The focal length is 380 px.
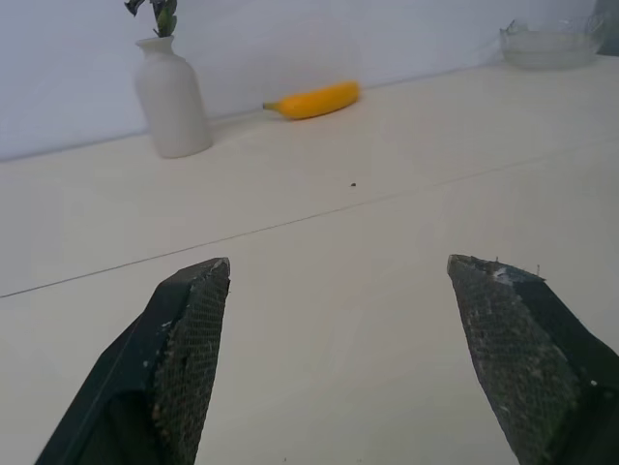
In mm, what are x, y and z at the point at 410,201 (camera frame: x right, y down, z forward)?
(83, -28, 317)

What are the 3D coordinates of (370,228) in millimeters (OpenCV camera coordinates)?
(46, -5, 292)

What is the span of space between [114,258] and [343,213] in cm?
18.9

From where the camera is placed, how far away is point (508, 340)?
0.07 metres

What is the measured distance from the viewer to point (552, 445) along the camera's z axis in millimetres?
62

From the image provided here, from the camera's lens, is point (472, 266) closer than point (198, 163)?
Yes

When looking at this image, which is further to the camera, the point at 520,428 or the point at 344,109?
the point at 344,109

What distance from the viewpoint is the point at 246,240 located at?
0.30m

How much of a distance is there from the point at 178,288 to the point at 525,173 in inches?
13.37

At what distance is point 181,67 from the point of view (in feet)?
1.52

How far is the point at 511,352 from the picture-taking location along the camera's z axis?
7.3 cm

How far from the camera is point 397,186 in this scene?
13.57 inches

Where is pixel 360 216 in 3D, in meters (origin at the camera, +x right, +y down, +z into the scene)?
(0.040, -0.015, 0.308)

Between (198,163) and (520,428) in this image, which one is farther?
(198,163)

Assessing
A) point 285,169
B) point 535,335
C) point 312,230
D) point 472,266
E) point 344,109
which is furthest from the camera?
point 344,109

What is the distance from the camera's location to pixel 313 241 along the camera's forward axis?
287 millimetres

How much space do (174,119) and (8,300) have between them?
0.946 ft

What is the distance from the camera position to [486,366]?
82mm

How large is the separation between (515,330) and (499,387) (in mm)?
14

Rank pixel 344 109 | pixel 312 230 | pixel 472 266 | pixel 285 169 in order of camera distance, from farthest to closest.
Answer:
1. pixel 344 109
2. pixel 285 169
3. pixel 312 230
4. pixel 472 266

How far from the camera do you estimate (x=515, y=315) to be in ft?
0.23

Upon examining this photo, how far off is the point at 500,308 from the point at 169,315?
0.210 ft

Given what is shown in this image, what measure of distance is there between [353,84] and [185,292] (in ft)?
1.96
